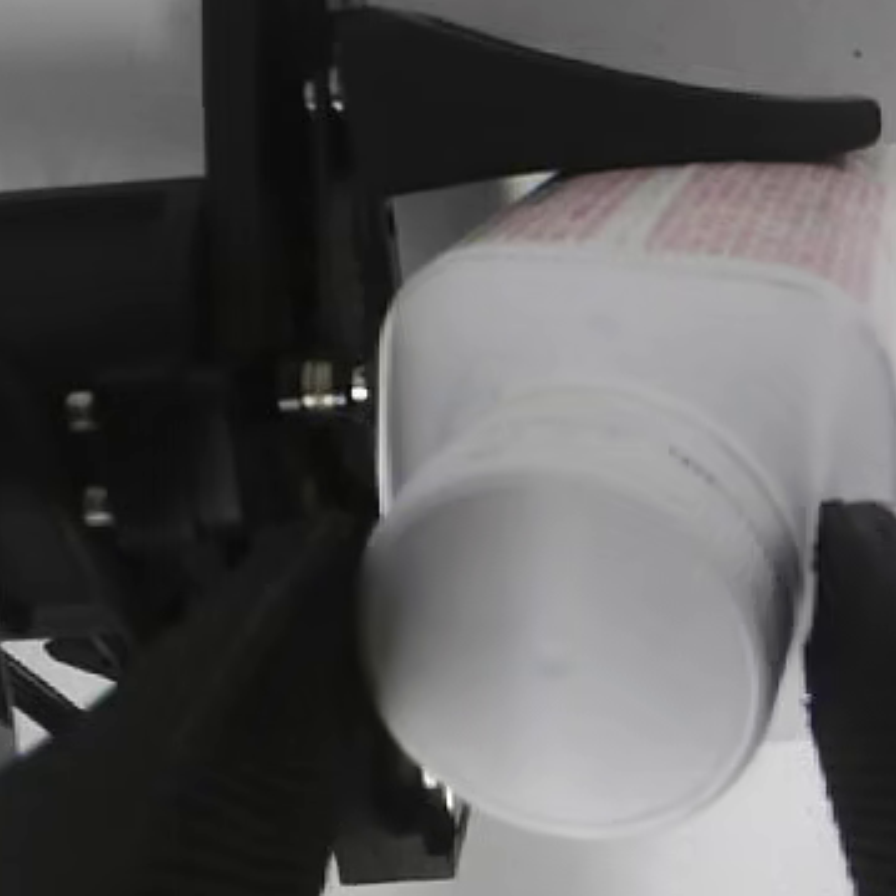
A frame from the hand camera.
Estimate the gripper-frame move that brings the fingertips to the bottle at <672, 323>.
0.8 cm right, 2.5 cm up and 1.0 cm forward
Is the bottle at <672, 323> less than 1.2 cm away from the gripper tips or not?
Nope
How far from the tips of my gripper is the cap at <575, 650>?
1.8 cm
